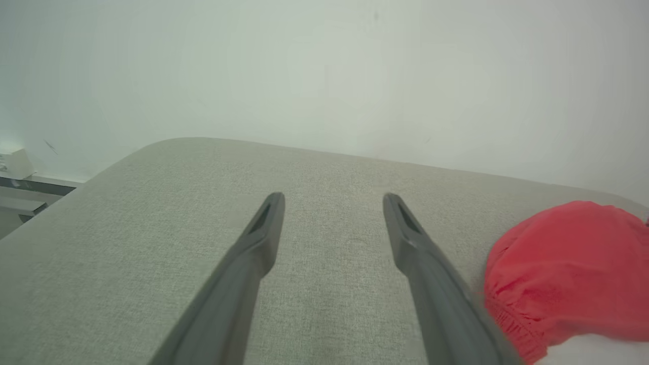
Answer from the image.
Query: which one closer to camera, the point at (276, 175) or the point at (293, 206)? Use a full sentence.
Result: Checking the point at (276, 175) against the point at (293, 206), the one with less depth is the point at (293, 206).
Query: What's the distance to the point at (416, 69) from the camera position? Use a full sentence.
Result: The point at (416, 69) sits 21.7 inches from the camera.
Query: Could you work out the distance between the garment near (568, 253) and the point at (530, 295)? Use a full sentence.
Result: distance from the garment near (568, 253) to the point at (530, 295) is roughly 3.4 inches
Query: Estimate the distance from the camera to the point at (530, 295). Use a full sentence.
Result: From the lens, the point at (530, 295) is about 6.8 inches away.
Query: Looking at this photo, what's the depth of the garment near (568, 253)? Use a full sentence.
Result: The range from the camera to the garment near (568, 253) is 8.4 inches.
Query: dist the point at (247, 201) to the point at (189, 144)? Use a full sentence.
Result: From the point at (247, 201) to the point at (189, 144) it is 9.0 inches.
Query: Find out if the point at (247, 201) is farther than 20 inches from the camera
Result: No.
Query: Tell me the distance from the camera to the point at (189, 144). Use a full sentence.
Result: In this image, the depth of the point at (189, 144) is roughly 17.2 inches.
